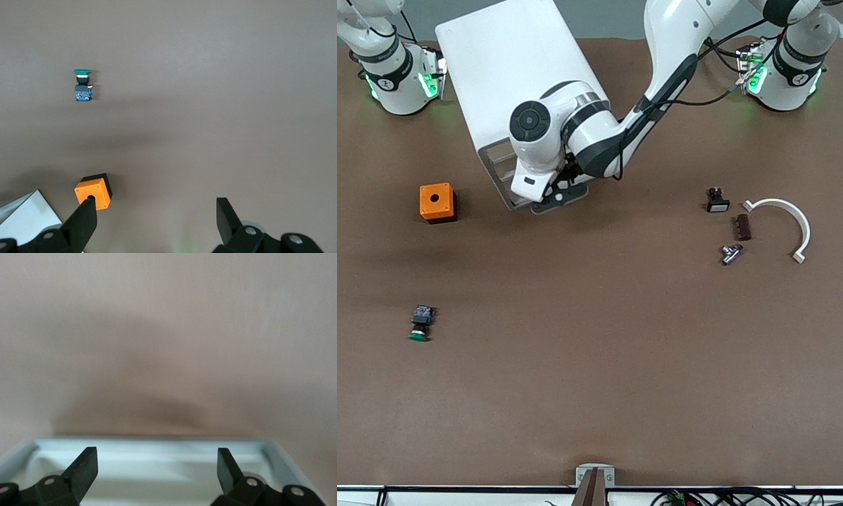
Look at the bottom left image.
wrist cam up-down from the gripper axis to the wide shallow white plastic drawer at pixel x=157, y=463: 0.030 m down
fingertip approach distance the wide shallow white plastic drawer at pixel x=157, y=463: 0.052 m
